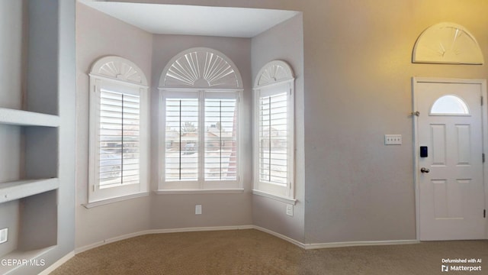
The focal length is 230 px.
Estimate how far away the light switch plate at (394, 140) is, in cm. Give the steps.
Endpoints: (384, 139), (402, 139)
True size ≈ 21.1 cm
Size in pixels = 402 - 384 = 18 px
Depth = focal length · true size / size in pixels = 230 · 21.1 / 18 = 269.6 cm
